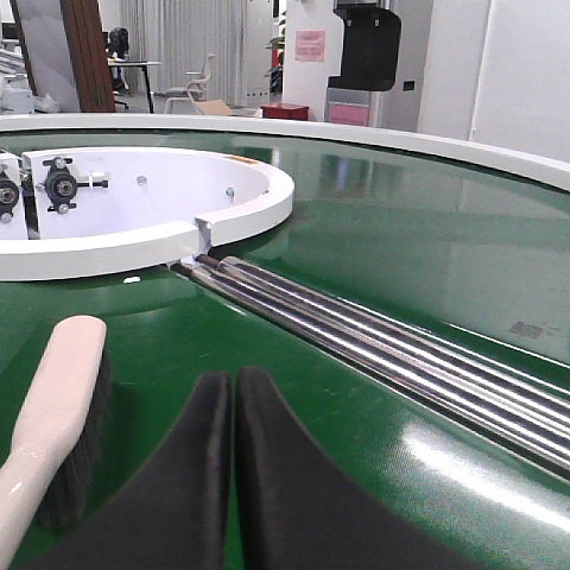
In the gripper's own coordinates, how far up or down is the broom from its approach axis? Down: 116 millimeters
Which way is the broom from the fingertips, left or right, and how far? Left: 86 millimeters
How far forward until the jaws are level with the broom? 146 millimeters
